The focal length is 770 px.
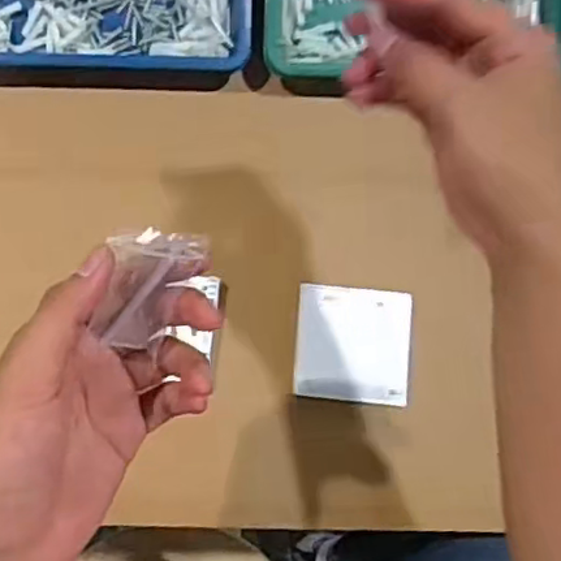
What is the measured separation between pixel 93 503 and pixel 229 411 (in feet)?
0.830

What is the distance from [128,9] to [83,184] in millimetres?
143

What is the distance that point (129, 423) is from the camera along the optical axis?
36.0 cm

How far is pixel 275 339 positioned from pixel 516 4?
33.0 cm

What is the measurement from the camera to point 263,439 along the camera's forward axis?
587mm

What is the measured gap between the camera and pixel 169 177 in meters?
0.607

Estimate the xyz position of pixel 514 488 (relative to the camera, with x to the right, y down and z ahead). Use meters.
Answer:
(0.118, 0.108, 0.425)

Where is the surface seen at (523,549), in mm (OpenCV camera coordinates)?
(122, 139, 422)

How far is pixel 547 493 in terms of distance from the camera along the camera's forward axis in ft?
1.335

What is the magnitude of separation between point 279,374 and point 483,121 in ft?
0.870

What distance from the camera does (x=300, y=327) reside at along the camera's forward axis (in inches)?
23.84

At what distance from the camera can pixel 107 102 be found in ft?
1.992

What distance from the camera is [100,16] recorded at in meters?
0.600

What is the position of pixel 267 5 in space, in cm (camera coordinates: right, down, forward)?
(-1.3, -21.2, 60.0)

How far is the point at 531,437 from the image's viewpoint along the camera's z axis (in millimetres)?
413

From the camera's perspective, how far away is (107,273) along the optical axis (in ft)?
1.006

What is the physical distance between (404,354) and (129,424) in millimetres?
298
